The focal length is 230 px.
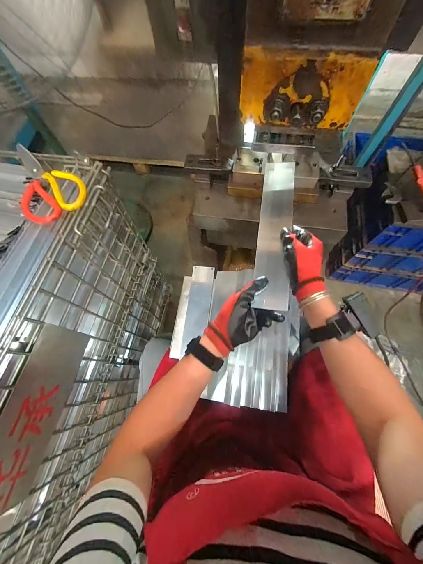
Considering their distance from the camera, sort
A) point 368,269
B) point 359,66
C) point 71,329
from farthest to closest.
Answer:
point 368,269 > point 71,329 > point 359,66

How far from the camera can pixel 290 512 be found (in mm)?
210

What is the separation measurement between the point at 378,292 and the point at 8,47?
1.605 m

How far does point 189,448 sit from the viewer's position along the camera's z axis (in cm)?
43.1

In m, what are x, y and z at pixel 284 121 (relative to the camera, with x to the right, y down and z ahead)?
(0.115, -0.254, 0.365)

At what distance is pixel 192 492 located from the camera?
253 millimetres

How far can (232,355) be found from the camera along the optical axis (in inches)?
21.77

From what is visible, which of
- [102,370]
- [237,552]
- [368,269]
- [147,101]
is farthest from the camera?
[147,101]

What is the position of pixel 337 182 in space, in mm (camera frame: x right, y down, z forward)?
(282, -222, 518)

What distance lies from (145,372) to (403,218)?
0.881 meters

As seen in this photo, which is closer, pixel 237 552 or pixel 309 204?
pixel 237 552

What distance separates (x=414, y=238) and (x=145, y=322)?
1.011 meters

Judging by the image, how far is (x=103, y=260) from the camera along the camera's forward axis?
53.7 centimetres

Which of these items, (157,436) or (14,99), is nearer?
(157,436)

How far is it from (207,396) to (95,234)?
437mm

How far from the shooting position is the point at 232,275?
65.5 centimetres

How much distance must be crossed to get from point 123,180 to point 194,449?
1472 mm

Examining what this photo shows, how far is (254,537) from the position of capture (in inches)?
7.71

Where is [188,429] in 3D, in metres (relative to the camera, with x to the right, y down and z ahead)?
(-0.047, 0.298, 0.466)

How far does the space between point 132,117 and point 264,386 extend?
6.780 feet

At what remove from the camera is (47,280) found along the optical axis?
0.405 meters

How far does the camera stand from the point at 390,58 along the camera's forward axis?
124.5 centimetres

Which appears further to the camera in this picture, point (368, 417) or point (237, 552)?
point (368, 417)
